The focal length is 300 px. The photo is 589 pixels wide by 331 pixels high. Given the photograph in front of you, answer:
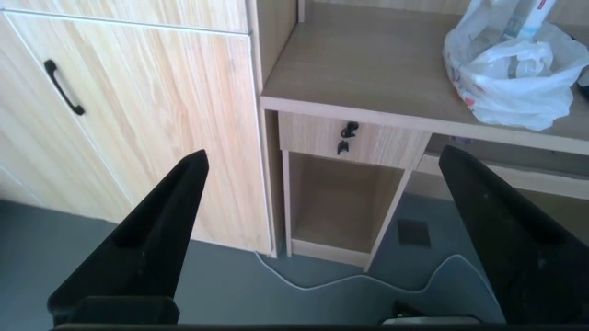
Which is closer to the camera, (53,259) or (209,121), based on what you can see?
(209,121)

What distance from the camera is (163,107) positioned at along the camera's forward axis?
0.612 m

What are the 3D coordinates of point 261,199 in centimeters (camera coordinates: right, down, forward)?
(-8.5, 7.1, 78.8)

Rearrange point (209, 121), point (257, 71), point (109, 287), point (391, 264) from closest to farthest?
point (109, 287), point (257, 71), point (209, 121), point (391, 264)

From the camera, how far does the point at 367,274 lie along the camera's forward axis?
1034 millimetres

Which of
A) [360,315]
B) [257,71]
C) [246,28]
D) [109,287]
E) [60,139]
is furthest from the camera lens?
[360,315]

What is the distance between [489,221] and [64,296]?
12.0 cm

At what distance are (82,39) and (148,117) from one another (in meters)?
0.176

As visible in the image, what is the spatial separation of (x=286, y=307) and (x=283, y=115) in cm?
66.6

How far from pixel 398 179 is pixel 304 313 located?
1.781 feet

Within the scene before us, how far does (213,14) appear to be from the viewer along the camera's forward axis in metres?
0.460

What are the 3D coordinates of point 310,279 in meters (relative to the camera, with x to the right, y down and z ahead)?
(0.055, 0.363, 1.023)

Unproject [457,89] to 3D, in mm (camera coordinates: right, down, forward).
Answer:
(293, -150, 537)

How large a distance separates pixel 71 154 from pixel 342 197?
2.738 ft

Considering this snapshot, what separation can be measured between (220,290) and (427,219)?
0.800 metres

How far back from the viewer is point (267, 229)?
2.917 feet

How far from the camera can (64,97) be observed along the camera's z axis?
2.001 feet

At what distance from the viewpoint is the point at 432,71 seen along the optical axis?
24.25 inches

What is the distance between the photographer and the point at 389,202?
2.531ft

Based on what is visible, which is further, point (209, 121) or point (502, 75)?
point (209, 121)

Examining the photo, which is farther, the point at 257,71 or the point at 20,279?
the point at 20,279

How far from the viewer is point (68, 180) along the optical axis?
896 mm

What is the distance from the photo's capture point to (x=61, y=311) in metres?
0.066
